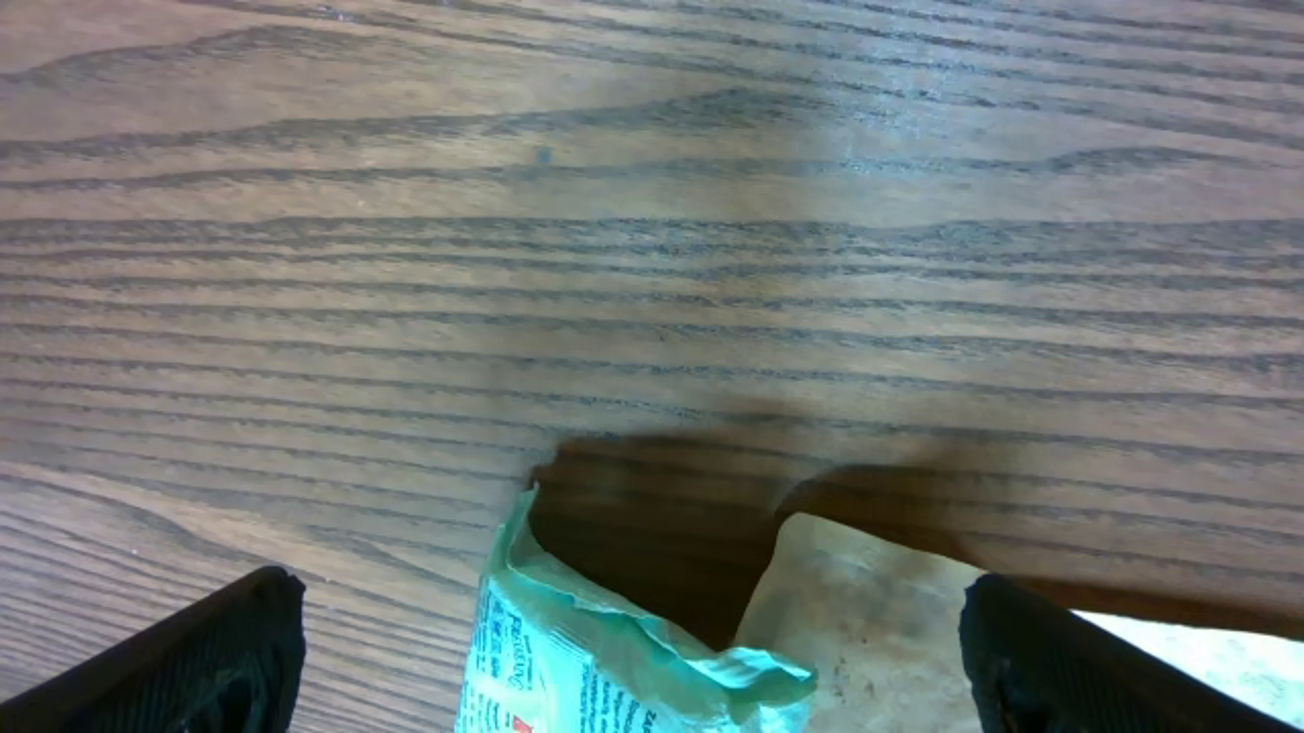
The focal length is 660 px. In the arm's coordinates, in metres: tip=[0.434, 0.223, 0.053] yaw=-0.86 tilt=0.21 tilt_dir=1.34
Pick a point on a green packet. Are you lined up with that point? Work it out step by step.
Green packet: pixel (581, 664)
Spot straight below the gripper: (678, 452)
Offset right in the picture ≈ -0.014 m
Offset up in the picture ≈ -0.028 m
Picture right, in the arm's axes = (cos(yaw), sin(yaw)) = (cos(-0.86), sin(-0.86)) = (0.652, -0.758)
Picture up, in the arm's axes = (-sin(yaw), cos(yaw)) = (0.758, 0.652)
Move = offset right × picture right + offset up × picture up = -0.014 × (0.652, -0.758) + (-0.028) × (0.758, 0.652) = (-0.030, -0.008) m
Goal = tip + move = (0.434, 0.223) + (-0.030, -0.008) = (0.404, 0.215) m
Length of the move = √((-0.030)² + (-0.008)²) = 0.031 m
Lined up (within 0.02 m)? 0.031 ≥ 0.02, so no
